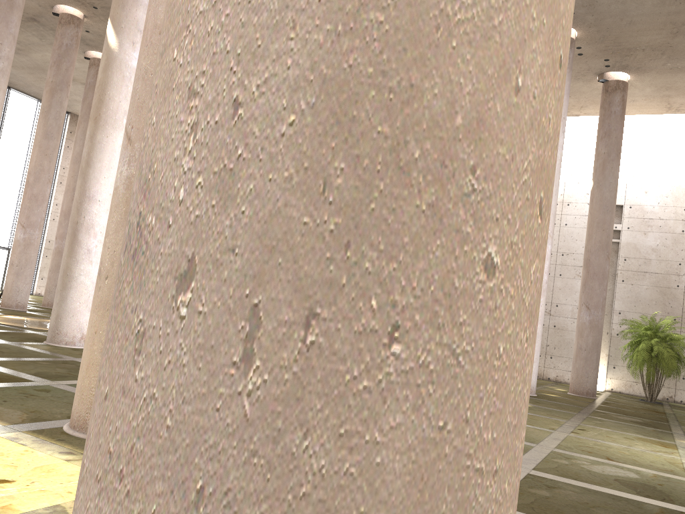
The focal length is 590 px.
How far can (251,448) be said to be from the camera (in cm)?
77

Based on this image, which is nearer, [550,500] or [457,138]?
[457,138]

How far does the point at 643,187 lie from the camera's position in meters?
23.4

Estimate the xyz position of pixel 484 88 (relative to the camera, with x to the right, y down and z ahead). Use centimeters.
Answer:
(21, -25, 86)

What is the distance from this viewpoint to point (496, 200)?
2.87 feet

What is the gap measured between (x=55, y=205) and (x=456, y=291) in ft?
120

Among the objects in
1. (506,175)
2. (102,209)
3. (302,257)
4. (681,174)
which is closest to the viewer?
(302,257)

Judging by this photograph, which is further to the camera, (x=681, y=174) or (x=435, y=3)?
(x=681, y=174)

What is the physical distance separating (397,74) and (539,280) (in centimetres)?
43

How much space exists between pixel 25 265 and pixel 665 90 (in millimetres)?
22309

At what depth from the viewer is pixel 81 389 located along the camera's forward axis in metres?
5.43

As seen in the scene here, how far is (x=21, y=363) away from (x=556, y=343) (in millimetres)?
20326

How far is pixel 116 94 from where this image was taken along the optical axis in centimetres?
1219

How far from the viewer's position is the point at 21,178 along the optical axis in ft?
103

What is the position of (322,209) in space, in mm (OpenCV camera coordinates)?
(-27, -63, 798)

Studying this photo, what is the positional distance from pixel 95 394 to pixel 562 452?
27.1 ft

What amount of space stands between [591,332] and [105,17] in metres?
19.6

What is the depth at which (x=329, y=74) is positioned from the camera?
0.82m

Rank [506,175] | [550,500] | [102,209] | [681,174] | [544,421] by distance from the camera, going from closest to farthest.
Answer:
[506,175], [550,500], [544,421], [102,209], [681,174]

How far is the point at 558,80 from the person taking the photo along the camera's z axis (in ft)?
3.31

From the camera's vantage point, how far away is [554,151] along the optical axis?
3.37ft

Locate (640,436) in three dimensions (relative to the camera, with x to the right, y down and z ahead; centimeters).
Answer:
(557, 334, 1108)

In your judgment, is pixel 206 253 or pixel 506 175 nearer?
pixel 206 253
